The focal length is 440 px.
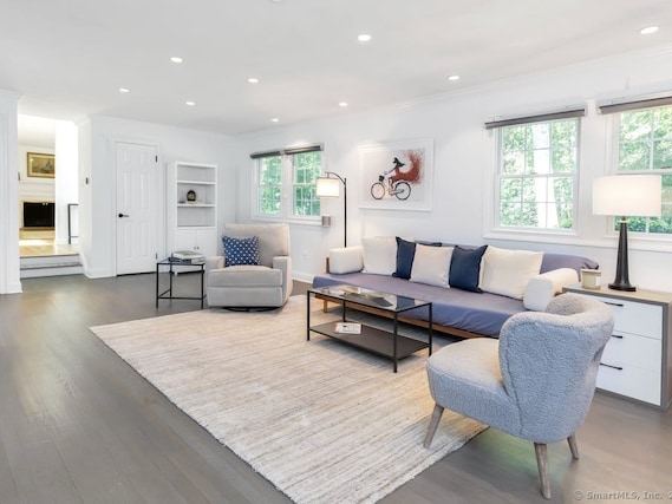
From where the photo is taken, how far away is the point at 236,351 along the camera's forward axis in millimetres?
3473

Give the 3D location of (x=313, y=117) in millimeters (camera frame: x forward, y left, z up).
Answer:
(6239, 324, 1919)

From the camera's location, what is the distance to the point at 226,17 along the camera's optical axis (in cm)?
296

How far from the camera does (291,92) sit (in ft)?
16.1

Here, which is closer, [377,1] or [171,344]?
[377,1]

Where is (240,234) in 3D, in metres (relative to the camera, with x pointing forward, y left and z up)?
(5.34, 1.18, 0.22)

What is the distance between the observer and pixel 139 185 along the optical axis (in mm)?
7015

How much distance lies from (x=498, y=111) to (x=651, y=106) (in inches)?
51.1

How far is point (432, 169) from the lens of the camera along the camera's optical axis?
5.00 metres

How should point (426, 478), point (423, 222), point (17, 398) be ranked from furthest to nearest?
point (423, 222)
point (17, 398)
point (426, 478)

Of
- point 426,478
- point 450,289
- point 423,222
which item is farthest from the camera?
point 423,222

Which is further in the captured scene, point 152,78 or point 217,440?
point 152,78

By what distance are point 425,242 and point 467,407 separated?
2.98m

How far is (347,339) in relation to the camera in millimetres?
3455

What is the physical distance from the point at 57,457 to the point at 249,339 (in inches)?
74.4

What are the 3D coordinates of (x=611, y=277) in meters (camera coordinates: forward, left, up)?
(3.79, -2.32, -0.22)

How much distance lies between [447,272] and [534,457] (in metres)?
2.30

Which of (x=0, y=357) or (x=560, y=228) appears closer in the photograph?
(x=0, y=357)

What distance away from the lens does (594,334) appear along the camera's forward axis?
1.71 metres

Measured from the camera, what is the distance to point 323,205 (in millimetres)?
6353

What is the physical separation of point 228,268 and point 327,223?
1.93 meters

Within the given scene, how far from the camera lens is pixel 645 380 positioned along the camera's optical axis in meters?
2.76

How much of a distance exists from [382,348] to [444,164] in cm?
252
